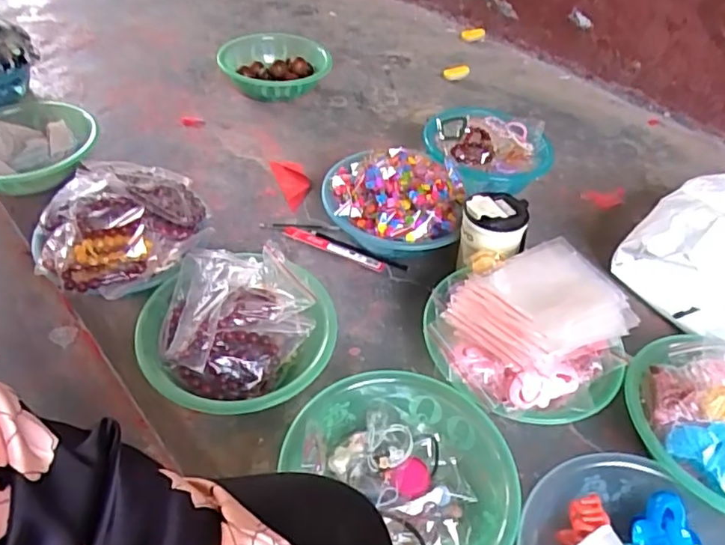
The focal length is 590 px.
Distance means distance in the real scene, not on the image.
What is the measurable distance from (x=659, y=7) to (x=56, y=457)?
4.403ft

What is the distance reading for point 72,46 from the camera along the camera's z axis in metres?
1.52

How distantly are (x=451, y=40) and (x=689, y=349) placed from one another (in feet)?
3.57

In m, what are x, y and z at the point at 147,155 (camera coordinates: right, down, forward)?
(-0.448, -0.243, 1.199)

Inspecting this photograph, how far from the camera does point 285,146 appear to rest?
1149mm

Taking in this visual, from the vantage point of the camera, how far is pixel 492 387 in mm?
692

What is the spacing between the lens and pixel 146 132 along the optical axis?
1202mm

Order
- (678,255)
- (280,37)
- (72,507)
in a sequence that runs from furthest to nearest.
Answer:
1. (280,37)
2. (678,255)
3. (72,507)

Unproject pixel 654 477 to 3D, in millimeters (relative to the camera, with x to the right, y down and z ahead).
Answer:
(306, 215, 635)

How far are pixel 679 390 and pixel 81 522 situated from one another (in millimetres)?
636

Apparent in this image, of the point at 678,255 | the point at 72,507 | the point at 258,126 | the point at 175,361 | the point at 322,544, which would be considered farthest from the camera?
the point at 258,126

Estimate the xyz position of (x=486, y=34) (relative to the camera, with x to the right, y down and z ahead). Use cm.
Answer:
(32.3, -61.9, 152.0)

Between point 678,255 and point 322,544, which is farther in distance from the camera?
point 678,255

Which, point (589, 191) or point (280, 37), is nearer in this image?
point (589, 191)

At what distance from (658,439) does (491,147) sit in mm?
533

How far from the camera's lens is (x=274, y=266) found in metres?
0.79

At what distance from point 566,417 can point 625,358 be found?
12.1 centimetres

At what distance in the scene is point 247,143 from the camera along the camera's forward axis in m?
1.14

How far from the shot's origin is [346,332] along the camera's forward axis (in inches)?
32.13

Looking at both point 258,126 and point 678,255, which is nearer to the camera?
point 678,255

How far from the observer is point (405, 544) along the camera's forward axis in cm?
61.0

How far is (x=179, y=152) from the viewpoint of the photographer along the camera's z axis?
1.14 metres

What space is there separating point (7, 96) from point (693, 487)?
141.0cm
